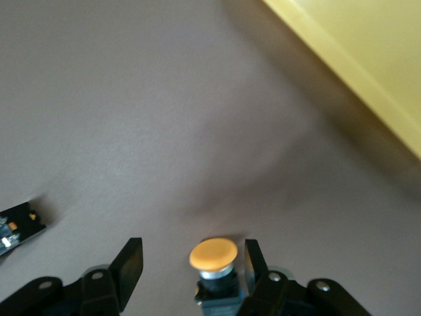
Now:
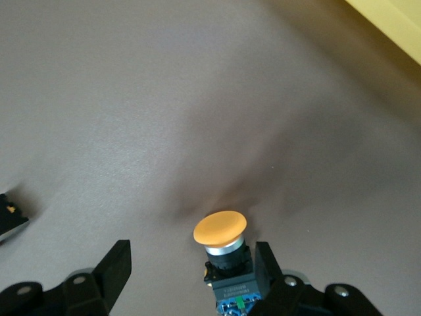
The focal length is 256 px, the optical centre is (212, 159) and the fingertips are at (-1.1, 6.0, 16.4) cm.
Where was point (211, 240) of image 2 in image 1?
[204, 265]
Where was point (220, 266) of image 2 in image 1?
[210, 288]
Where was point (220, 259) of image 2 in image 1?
[210, 282]
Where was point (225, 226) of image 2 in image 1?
[218, 254]
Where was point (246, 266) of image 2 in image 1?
[232, 290]
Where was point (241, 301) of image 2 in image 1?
out of view
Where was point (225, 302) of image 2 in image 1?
out of view
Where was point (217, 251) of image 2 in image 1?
[209, 275]
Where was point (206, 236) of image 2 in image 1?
[200, 261]
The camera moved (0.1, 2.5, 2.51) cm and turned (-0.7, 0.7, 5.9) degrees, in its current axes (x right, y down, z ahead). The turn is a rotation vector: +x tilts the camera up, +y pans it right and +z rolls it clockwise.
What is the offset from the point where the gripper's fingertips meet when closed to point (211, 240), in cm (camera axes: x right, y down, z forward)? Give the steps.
In image 1: (204, 265)
Lens distortion: small
Corrected for the turn = (204, 265) rotated by (0.7, -0.7, -5.9) degrees = (212, 262)
Shift in y = 262 - 240 = 22 px
Pixels from centre = 262 - 159 = 103 px
Depth = (focal length * move down - pixels from centre * move ahead) / shift = (256 * 2.5 - 103 * 2.51) / 22 = (640 - 258.53) / 22 = 381.47 / 22 = 17.3 cm
Right of the camera = (x - centre x) * depth / focal length = (211 - 212) * 17.3 / 256 = -0.1 cm
Down from the camera = (y - centre y) * depth / focal length = (240 - 159) * 17.3 / 256 = 5.5 cm
From the fingertips = (right, down, depth) - fingertips = (-0.1, 5.5, 17.3) - (-1.1, 6.0, 16.4) = (1.0, -0.5, 0.9) cm
Between the fingers? maybe
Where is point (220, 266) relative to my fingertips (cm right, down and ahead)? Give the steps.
In image 1: (210, 288)
Lens distortion: small
Corrected for the turn = (210, 288) rotated by (0.7, -0.7, -5.9) degrees = (220, 284)
Shift in y = 284 - 266 = 18 px
Pixels from centre = 284 - 159 = 125 px
Depth = (focal length * move down - pixels from centre * move ahead) / shift = (256 * 2.5 - 125 * 2.51) / 18 = (640 - 313.75) / 18 = 326.25 / 18 = 18.1 cm
Right of the camera = (x - centre x) * depth / focal length = (220 - 212) * 18.1 / 256 = 0.6 cm
Down from the camera = (y - centre y) * depth / focal length = (266 - 159) * 18.1 / 256 = 7.6 cm
From the fingertips = (right, down, depth) - fingertips = (0.6, 7.6, 18.1) - (-1.1, 6.0, 16.4) = (1.7, 1.6, 1.7) cm
Between the fingers? no
